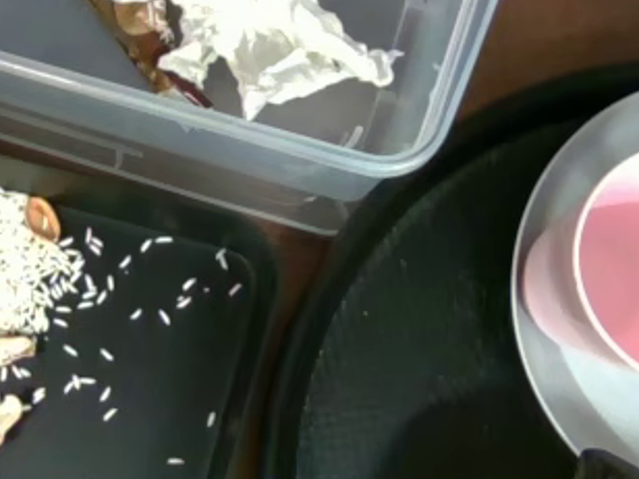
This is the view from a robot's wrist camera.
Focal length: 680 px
Which of these two is further from the camera: the spot at pixel (299, 86), the spot at pixel (579, 123)? -> the spot at pixel (579, 123)
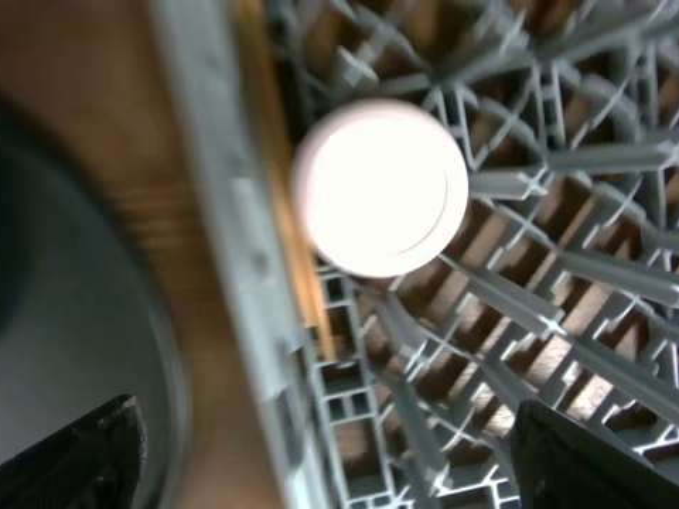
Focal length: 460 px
Which of these two is further from the camera: the spot at pixel (231, 471), the spot at pixel (86, 440)? -> the spot at pixel (231, 471)
